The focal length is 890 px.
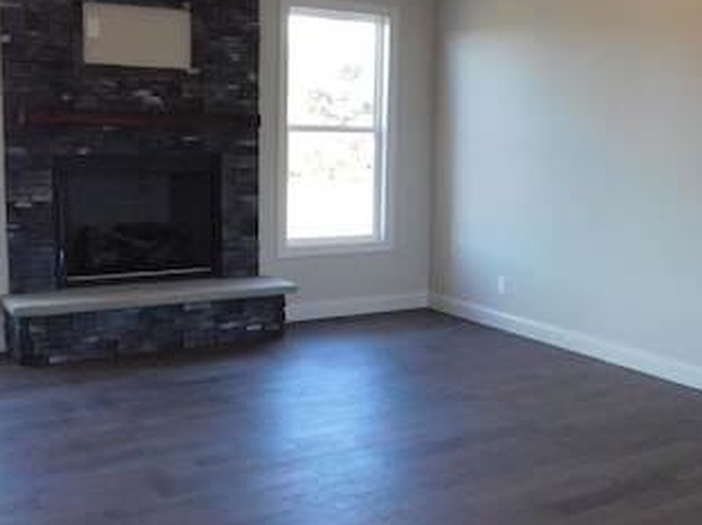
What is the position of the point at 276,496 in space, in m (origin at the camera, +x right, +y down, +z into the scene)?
(-0.28, 0.90, 3.48)

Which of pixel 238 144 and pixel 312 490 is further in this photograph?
pixel 238 144

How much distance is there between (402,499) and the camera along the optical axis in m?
3.44

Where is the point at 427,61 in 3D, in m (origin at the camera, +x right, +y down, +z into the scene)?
(0.61, -1.59, 7.01)

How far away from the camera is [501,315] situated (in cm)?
648

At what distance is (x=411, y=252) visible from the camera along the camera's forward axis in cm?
721

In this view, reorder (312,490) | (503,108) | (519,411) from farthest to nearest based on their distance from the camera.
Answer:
(503,108), (519,411), (312,490)

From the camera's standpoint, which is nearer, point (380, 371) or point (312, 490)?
point (312, 490)

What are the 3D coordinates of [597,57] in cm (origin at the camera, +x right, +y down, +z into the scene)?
(155, -129, 548)

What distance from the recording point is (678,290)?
16.5 feet

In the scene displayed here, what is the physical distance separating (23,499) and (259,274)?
3.22m

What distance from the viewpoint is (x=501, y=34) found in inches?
248

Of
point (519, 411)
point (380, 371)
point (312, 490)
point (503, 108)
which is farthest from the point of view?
point (503, 108)

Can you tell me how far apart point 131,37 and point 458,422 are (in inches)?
132

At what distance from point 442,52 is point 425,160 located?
33.6 inches

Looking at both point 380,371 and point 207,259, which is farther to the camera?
point 207,259

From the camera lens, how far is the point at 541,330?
6079 mm

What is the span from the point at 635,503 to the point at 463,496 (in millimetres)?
669

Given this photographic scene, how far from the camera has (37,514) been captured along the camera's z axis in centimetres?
335

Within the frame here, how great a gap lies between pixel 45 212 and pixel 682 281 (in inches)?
154

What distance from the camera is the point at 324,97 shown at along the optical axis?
672cm

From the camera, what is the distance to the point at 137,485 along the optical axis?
361 cm

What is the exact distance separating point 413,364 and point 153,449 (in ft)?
6.35
